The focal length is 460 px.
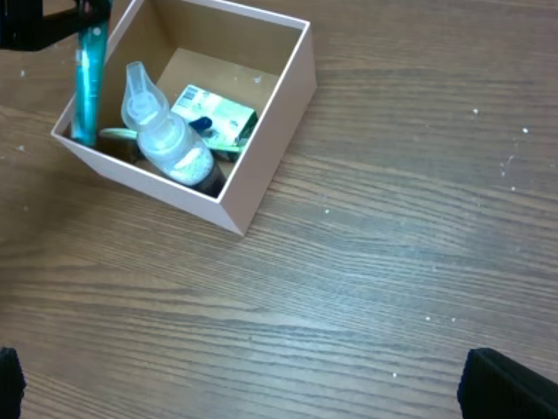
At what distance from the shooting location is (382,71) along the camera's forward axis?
1.666ft

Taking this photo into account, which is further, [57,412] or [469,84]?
[469,84]

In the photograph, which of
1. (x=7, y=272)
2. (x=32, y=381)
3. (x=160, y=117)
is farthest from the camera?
(x=7, y=272)

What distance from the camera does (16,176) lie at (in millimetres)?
526

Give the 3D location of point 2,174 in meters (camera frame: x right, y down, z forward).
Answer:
(-0.337, -0.042, 0.530)

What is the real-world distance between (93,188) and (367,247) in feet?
1.00

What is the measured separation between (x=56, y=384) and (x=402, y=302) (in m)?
0.34

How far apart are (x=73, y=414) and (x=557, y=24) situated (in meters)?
0.62

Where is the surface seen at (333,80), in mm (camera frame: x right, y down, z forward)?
(59, -141, 512)

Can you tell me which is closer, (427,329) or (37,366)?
(427,329)

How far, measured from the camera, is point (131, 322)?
45.0cm

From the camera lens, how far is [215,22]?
47.0 centimetres

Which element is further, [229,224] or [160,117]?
[229,224]

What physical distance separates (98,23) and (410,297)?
348 millimetres

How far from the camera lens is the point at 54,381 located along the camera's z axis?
1.444 ft

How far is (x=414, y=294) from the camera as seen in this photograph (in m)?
0.43

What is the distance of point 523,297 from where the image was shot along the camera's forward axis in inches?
16.38

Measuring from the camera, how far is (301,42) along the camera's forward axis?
0.41 m

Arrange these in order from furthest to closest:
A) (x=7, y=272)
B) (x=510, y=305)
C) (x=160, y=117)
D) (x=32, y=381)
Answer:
(x=7, y=272) → (x=32, y=381) → (x=510, y=305) → (x=160, y=117)

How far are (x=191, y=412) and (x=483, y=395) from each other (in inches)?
14.91

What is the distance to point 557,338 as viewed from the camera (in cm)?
40.3

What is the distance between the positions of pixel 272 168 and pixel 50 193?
263mm

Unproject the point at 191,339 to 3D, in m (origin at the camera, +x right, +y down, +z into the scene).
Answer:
(-0.085, 0.125, 0.437)
